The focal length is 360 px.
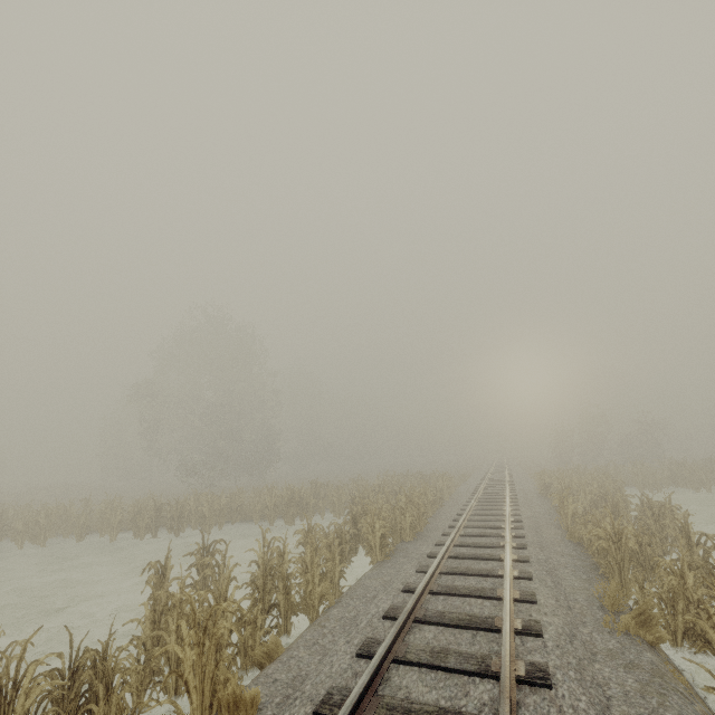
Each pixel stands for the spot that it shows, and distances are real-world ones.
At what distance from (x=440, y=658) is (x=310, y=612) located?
3.67 meters

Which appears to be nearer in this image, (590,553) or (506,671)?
(506,671)

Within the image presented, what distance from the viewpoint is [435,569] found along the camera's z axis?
7926mm

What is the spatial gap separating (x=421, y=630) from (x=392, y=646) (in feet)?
2.77

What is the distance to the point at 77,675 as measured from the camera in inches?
190

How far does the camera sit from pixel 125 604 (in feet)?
32.5

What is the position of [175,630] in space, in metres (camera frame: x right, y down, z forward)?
(-2.91, 4.38, 5.73)

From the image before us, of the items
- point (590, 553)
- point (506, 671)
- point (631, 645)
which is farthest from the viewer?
point (590, 553)

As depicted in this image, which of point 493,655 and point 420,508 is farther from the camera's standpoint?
point 420,508

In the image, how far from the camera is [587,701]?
4016 millimetres

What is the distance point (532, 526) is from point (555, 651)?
8406 mm

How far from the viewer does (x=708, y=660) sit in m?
5.83

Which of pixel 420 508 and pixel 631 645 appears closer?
pixel 631 645

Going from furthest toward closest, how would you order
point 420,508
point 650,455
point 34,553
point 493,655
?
point 650,455 > point 34,553 > point 420,508 > point 493,655

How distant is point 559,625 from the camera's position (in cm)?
568

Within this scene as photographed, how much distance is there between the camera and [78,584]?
11.7m

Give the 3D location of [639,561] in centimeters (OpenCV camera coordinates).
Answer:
(707, 511, 896)

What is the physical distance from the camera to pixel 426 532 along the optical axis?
13000 mm

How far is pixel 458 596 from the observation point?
688cm

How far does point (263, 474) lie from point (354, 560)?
91.6 feet
